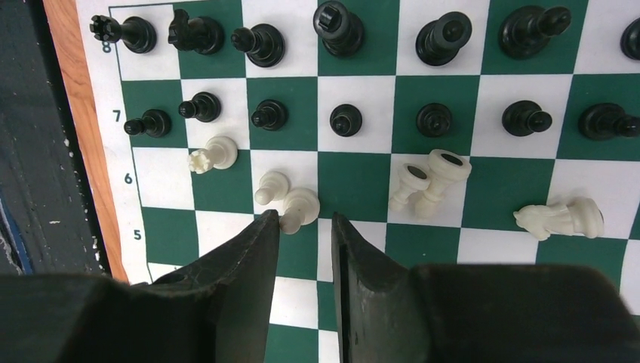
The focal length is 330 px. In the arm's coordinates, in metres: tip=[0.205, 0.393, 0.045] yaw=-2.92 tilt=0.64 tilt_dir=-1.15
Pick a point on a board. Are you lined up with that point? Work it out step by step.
Board: pixel (183, 211)
Spot straight below the gripper: (311, 205)
Offset right in the picture ≈ -0.080 m
Offset up in the picture ≈ -0.011 m
Picture right, in the arm's axes = (cos(yaw), sin(yaw)) = (cos(-2.92), sin(-2.92)) = (-0.976, -0.220)
Picture up, in the arm's axes = (-sin(yaw), cos(yaw)) = (0.220, -0.976)
Move = offset right * picture right + offset up * picture up = -0.080 * (-0.976, -0.220) + (-0.011) * (0.220, -0.976) = (0.076, 0.028) m
Target = tip + move = (0.205, 0.393) + (0.076, 0.028) = (0.281, 0.421) m
Distance to move = sqrt(0.076^2 + 0.028^2) = 0.081 m
Lined up (within 0.02 m)? 0.081 >= 0.02, so no
